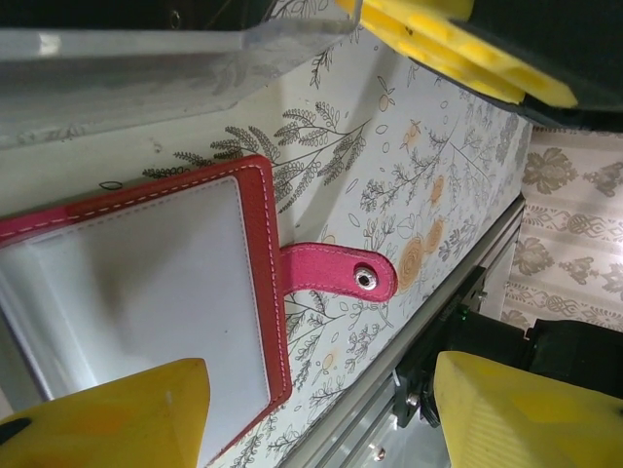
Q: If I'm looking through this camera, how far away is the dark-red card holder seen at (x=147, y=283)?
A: Around 0.098 m
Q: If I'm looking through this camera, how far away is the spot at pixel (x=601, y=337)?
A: Around 0.287 m
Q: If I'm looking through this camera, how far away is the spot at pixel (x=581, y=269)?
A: Around 0.561 m
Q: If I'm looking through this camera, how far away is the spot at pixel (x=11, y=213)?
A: Around 0.078 m
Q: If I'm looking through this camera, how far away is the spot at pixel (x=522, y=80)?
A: Around 0.079 m
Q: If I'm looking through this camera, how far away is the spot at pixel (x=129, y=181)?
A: Around 0.096 m
